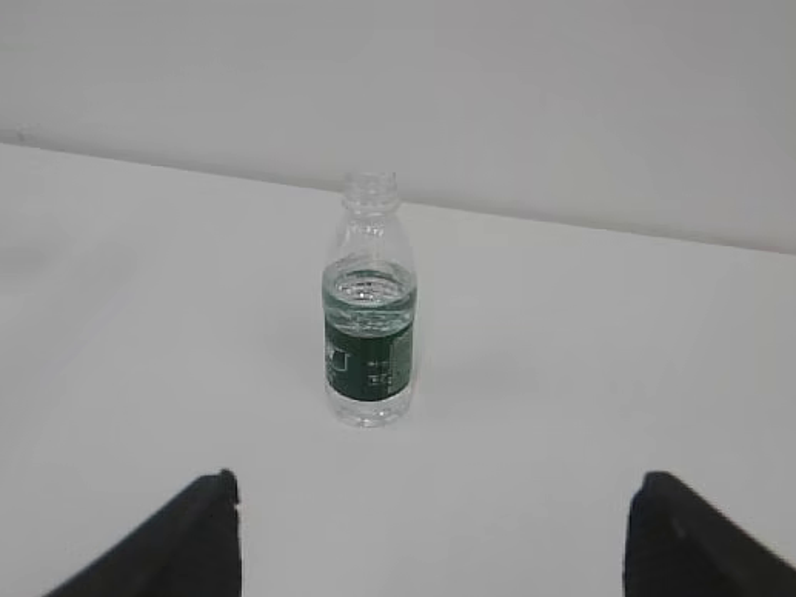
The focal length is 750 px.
The bottle: how wide, in mm? -> 58
I want to know how far the bottle is from the camera. In mm, please. -> 455
